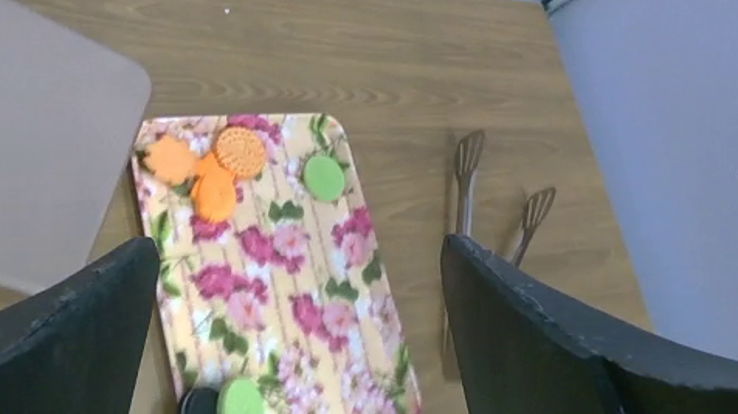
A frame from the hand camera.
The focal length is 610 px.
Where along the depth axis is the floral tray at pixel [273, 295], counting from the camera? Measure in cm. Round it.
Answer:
51 cm.
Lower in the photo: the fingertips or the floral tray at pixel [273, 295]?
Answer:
The floral tray at pixel [273, 295] is lower in the photo.
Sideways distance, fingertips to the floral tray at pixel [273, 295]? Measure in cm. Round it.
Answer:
My estimate is 2 cm to the left.
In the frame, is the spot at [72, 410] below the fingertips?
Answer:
Yes.
